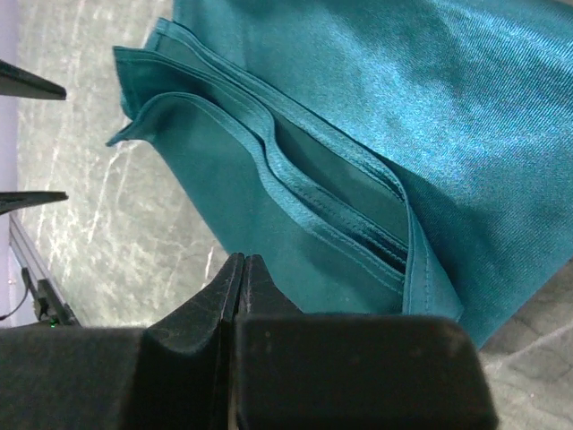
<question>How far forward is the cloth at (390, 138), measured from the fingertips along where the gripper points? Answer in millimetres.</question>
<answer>37 millimetres</answer>
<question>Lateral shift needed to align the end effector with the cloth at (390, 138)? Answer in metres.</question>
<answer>right by 0.055 metres</answer>
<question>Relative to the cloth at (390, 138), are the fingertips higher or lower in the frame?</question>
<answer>lower</answer>
